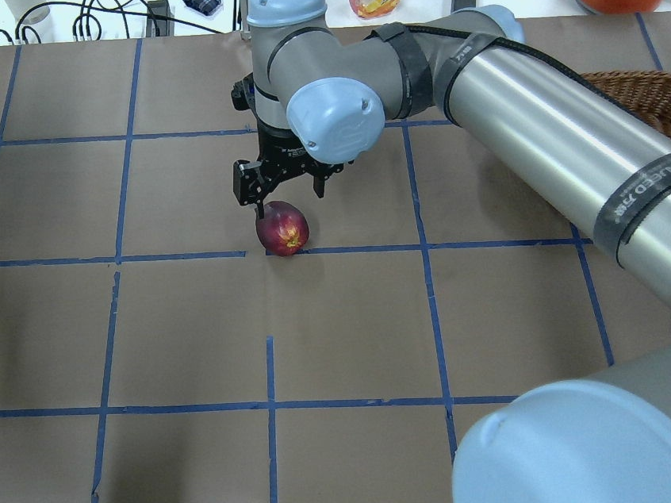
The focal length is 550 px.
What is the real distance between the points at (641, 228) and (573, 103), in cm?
10.7
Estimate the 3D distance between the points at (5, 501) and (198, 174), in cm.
56.7
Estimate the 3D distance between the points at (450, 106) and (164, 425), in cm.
55.9
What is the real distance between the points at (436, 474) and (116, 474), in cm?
43.2
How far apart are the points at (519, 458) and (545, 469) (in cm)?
1.2
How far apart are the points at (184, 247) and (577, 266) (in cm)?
61.0
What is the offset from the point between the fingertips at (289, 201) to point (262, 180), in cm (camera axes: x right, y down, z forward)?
-3.8, -2.1, -6.2
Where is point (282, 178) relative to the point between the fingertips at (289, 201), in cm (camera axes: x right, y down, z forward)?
-1.3, -2.2, -7.6
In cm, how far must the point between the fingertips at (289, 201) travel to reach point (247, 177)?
11.2
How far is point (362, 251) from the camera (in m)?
0.874
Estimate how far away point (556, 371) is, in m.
0.783
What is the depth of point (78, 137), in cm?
99.8
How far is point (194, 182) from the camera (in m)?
0.947
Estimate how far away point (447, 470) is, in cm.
73.9
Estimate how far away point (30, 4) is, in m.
1.183
